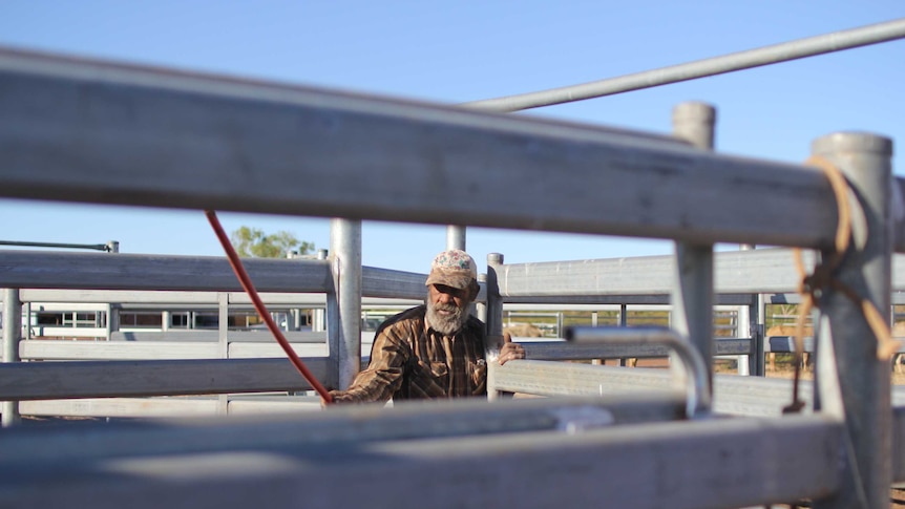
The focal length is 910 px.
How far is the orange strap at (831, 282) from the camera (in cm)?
126.4
